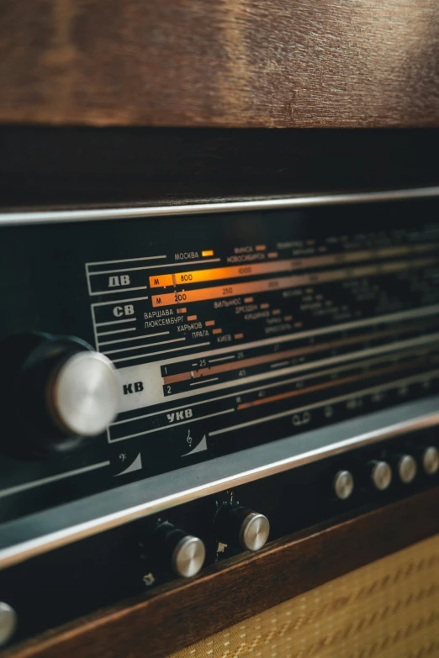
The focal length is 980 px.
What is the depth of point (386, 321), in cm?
43.5
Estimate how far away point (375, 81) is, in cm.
35.3
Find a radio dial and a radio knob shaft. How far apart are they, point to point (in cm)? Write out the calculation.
Radio dial: pixel (241, 527), depth ≈ 34.7 cm
Radio knob shaft: pixel (177, 550), depth ≈ 32.8 cm
Offset in the image plane ≈ 2.2 cm
Depth offset = 34.7 − 32.8 = 1.9 cm
Straight-line distance = √(offset in the image plane² + depth offset²) = √(2.2² + 1.9²) = 2.9 cm
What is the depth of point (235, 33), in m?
0.31
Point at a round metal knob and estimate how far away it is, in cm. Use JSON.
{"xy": [83, 394], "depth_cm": 29.6}
